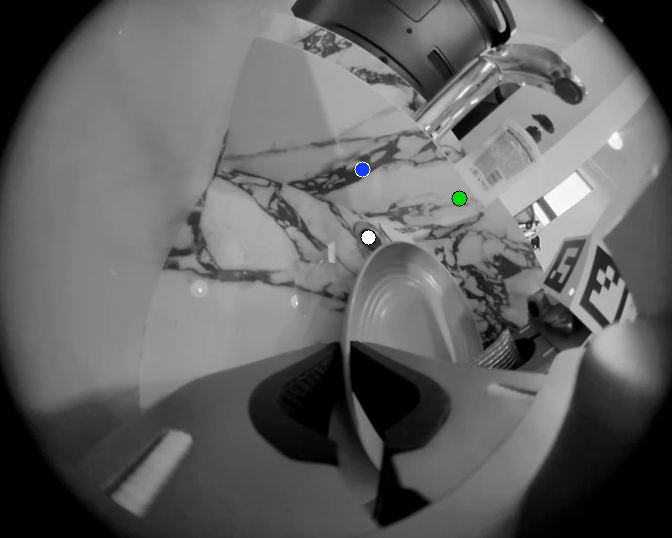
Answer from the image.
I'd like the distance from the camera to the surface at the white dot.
0.21 m

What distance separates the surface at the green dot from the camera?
0.19 m

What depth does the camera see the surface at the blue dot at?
0.16 m

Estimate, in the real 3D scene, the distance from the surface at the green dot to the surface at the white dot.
0.16 m

